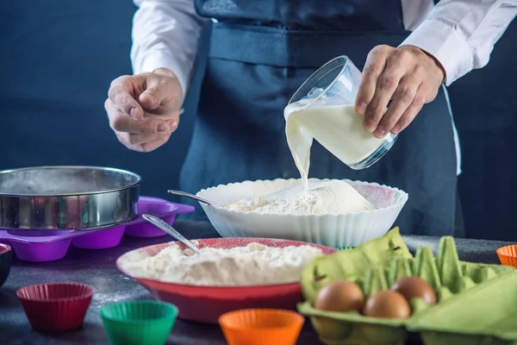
Q1. real length of the white bowl near <304, 223>?
a. 21.3 centimeters b. 12.7 centimeters
A1. a. 21.3 centimeters

Q2. Before I go further, how long is the red baking dish near <220, 295>?
a. 4.2 centimeters b. 2.0 centimeters c. 19.2 centimeters d. 9.0 centimeters
A2. c. 19.2 centimeters

Q3. Order the shirt cuff near <443, 47> and the metal spoon near <171, 231> by distance to the camera: which is closest?
a. the metal spoon b. the shirt cuff
A3. a. the metal spoon

